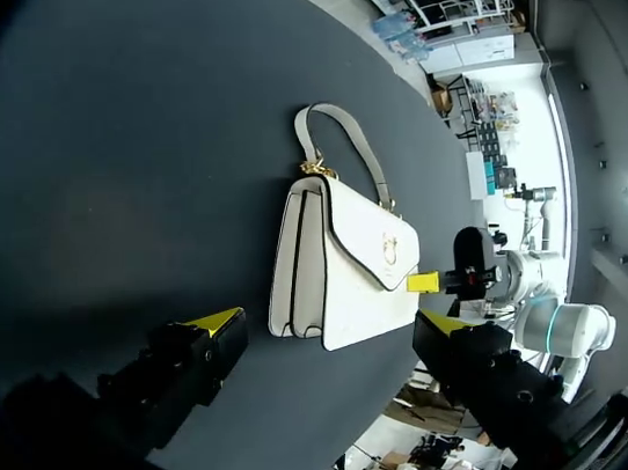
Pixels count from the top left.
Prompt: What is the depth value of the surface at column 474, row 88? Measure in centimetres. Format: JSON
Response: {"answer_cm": 378.0}

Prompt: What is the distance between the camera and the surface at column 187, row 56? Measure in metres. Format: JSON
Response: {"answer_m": 0.138}

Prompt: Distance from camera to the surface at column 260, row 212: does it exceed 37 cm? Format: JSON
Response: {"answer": false}

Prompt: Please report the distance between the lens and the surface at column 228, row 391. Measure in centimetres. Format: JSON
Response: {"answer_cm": 16.6}

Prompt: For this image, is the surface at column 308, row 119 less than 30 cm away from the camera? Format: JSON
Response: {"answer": true}

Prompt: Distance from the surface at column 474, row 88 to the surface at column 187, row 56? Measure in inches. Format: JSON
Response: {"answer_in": 233.8}

